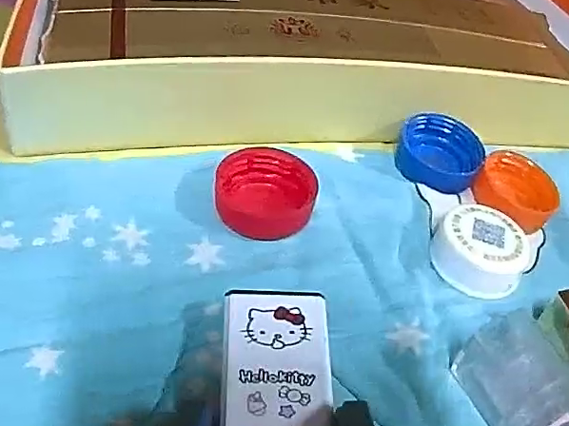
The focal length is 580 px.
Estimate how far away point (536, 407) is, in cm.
12.3
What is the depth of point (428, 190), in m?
0.188
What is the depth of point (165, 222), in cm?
16.7
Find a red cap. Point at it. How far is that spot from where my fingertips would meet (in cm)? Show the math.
Where the fingertips would meet: pixel (275, 419), depth ≈ 13.1 cm
Red cap: pixel (265, 191), depth ≈ 17.2 cm
Ahead = object depth - fingertip depth = 17.2 - 13.1 = 4.1 cm
Right of the fingertips ≈ -0.3 cm
Down from the fingertips ≈ -5.7 cm
Distance = sqrt(ahead^2 + right^2 + down^2) = sqrt(4.1^2 + (-0.3)^2 + (-5.7)^2) = 7.0 cm
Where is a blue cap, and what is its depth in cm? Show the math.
Location: (441, 150)
Opposite edges: (398, 137), (480, 168)
Size in pixels = sqrt((480 - 398)^2 + (168 - 137)^2) = 88 px
Actual size ≈ 3.0 cm
Depth = focal length * actual size / size in pixels = 580 * 3.0 / 88 = 19.8 cm
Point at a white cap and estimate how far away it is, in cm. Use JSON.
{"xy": [481, 245], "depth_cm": 16.2}
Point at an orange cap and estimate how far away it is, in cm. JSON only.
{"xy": [518, 191], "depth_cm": 19.0}
